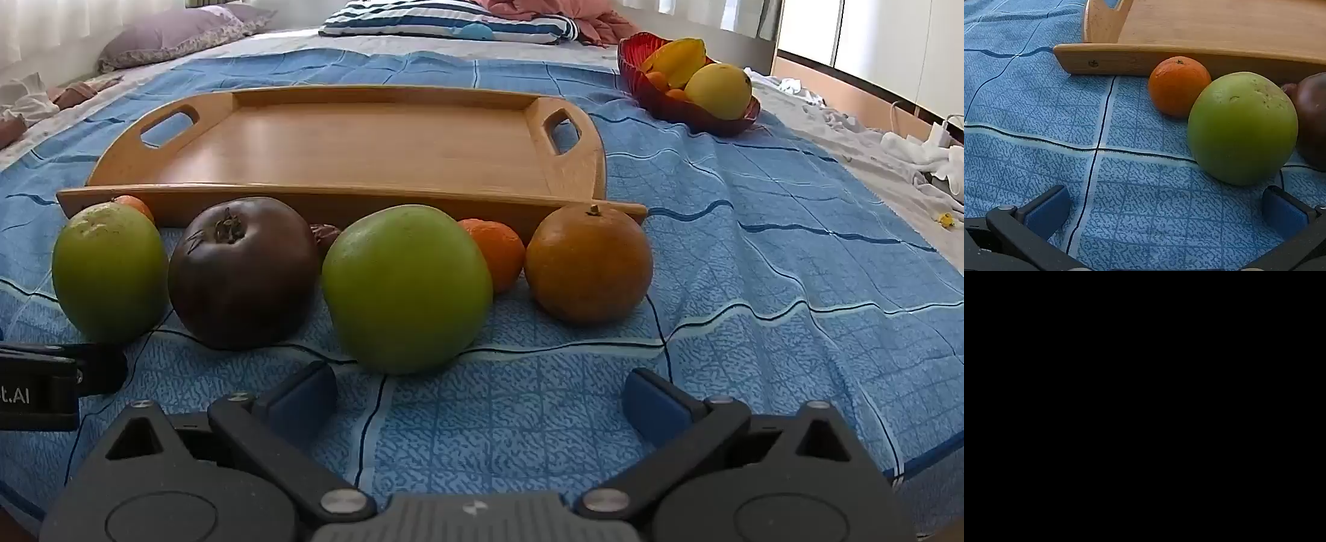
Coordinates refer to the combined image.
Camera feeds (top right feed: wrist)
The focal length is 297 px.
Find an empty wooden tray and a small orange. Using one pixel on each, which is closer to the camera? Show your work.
Empty wooden tray: pixel (1229, 20), depth ≈ 30.3 cm
Small orange: pixel (1179, 86), depth ≈ 18.1 cm
Depths: 18.1 < 30.3
Answer: small orange
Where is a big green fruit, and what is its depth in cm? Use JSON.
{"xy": [1242, 128], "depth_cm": 13.0}
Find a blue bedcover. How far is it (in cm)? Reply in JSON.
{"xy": [971, 107], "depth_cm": 18.9}
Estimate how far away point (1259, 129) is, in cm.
12.9
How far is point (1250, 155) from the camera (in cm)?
13.2
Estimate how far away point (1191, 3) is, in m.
0.333
